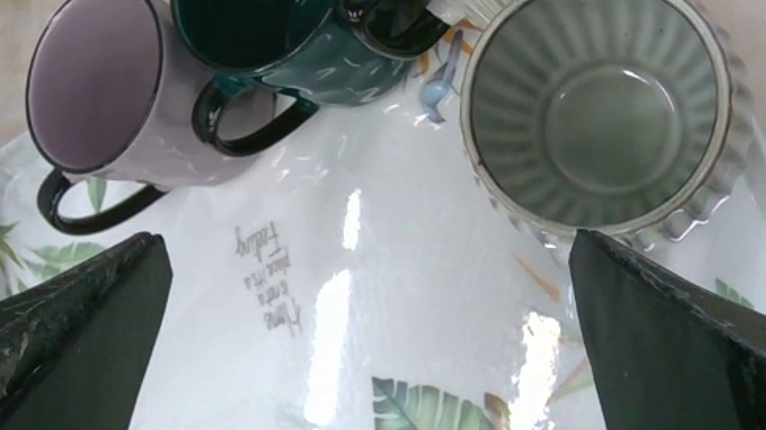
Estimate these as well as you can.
Operator: Which direction should the gripper move sideways to give the handle located at (55, 185) a wide berth?
Robot: right
Operator: Quick one: in the image, is the handle located at (55, 185) right of the leaf-print tray located at (364, 393) or left of it?
Robot: left
Operator: With the handle located at (55, 185) as the reference, is the leaf-print tray located at (364, 393) down or up on screen?
Robot: down
